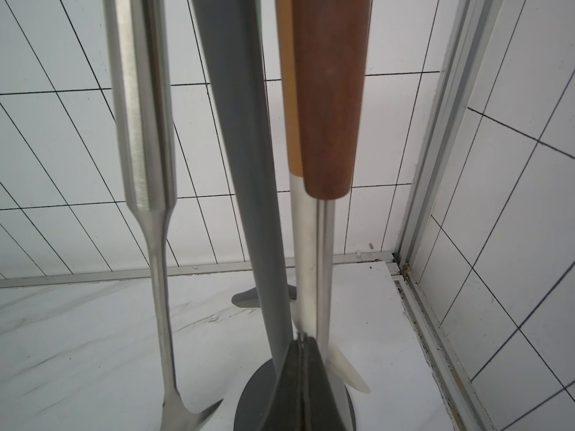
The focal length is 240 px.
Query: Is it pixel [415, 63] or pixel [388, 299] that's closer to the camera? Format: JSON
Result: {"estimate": "pixel [415, 63]"}
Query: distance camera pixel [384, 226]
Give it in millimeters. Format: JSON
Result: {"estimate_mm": 456}
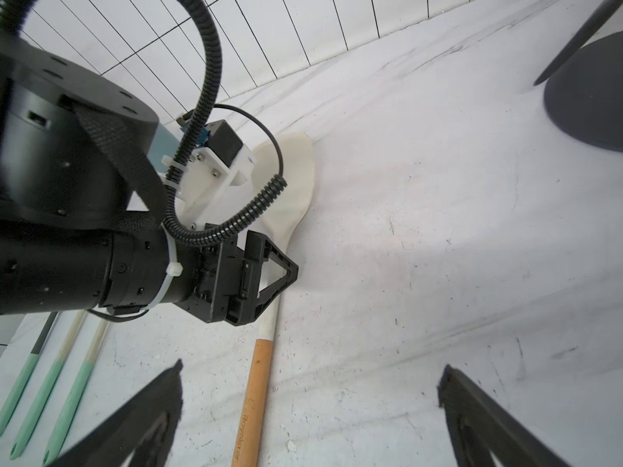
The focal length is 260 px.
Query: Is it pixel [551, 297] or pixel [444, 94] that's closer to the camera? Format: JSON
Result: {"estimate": "pixel [551, 297]"}
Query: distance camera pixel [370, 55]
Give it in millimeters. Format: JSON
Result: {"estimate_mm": 409}
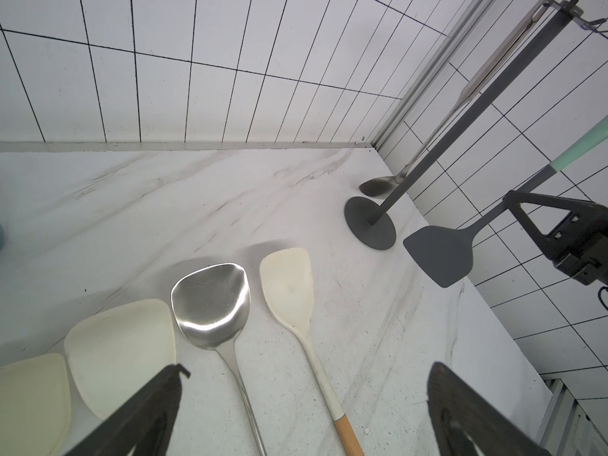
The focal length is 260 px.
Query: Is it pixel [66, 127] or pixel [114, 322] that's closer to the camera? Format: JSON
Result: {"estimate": "pixel [114, 322]"}
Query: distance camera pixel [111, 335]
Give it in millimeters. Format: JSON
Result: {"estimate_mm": 249}
